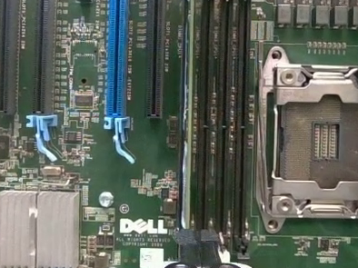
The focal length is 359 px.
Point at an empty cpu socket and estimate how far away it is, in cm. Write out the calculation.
Location: (331, 132)
Edges: (325, 217), (328, 65)
Span in the image = sqrt((328 - 325)**2 + (217 - 65)**2) = 152 px
True span ~ 8.4 cm
Distance from the camera = focal length * true span / span in the image = 359 * 8.4 / 152 = 19.8 cm
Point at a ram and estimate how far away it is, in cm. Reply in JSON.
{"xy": [185, 113], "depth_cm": 20.0}
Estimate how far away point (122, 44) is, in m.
0.196
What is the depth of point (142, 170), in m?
0.203
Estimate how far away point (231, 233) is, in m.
0.199
